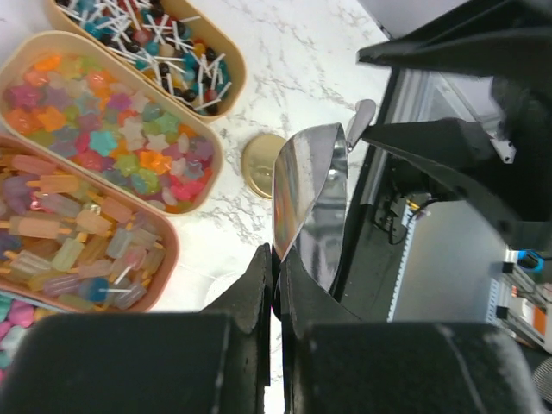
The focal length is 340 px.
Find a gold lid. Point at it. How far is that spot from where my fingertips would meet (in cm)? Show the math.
Where the fingertips would meet: pixel (277, 250), depth: about 14.9 cm
Gold lid: pixel (260, 154), depth: about 42.1 cm
Ahead = object depth - fingertip depth = 42.1 - 14.9 = 27.2 cm
Right of the fingertips: about -2.4 cm
Down from the fingertips: about -8.5 cm
Straight-line distance = sqrt(ahead^2 + right^2 + down^2) = sqrt(27.2^2 + (-2.4)^2 + (-8.5)^2) = 28.6 cm
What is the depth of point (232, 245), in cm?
40.2
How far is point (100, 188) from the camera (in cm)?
29.7
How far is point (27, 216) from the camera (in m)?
0.269
